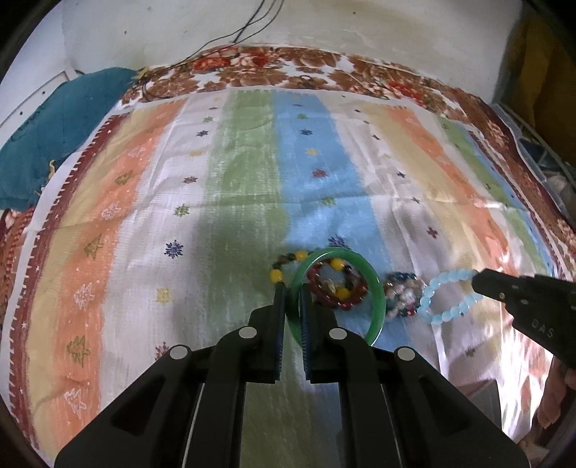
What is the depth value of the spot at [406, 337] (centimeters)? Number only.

19.1

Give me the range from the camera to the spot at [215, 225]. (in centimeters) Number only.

24.9

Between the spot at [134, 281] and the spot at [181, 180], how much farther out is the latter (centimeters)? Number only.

9.0

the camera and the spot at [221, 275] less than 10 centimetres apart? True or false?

False.

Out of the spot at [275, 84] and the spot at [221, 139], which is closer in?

spot at [221, 139]

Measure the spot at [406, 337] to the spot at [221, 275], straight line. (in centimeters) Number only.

20.2

